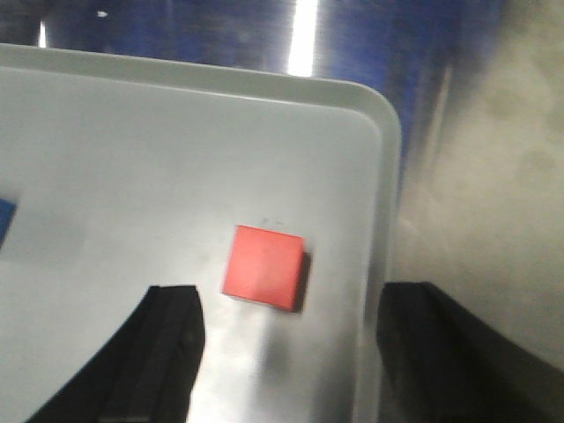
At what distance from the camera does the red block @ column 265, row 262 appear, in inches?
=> It's roughly 8.4 inches from the lens.
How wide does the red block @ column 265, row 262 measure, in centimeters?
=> It's about 3.4 centimeters across.
